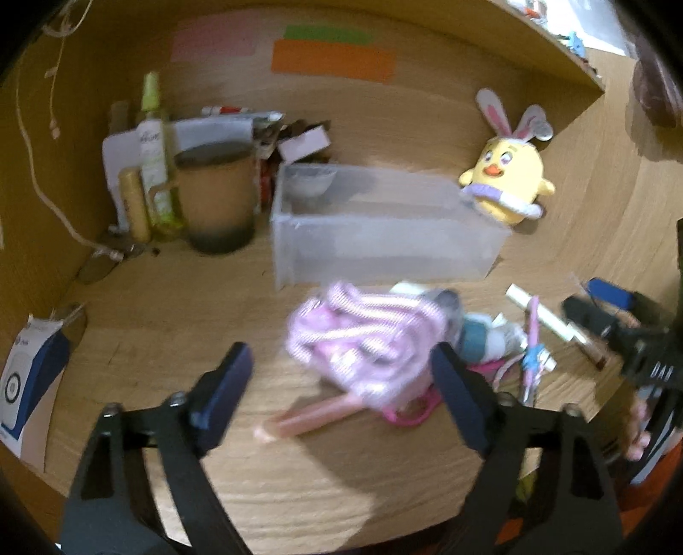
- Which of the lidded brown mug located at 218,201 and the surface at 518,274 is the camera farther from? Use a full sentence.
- Between the lidded brown mug located at 218,201 and the surface at 518,274, the greater distance from the camera belongs to the surface at 518,274.
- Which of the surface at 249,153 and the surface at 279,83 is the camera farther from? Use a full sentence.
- Between the surface at 249,153 and the surface at 279,83, the greater distance from the camera belongs to the surface at 279,83.
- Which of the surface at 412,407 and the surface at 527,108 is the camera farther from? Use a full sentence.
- Between the surface at 412,407 and the surface at 527,108, the greater distance from the camera belongs to the surface at 527,108.
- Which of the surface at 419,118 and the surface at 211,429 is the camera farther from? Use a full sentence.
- Between the surface at 419,118 and the surface at 211,429, the greater distance from the camera belongs to the surface at 419,118.
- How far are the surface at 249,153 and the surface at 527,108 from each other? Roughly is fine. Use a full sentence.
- Going straight from the surface at 249,153 to the surface at 527,108 covers 22 in.
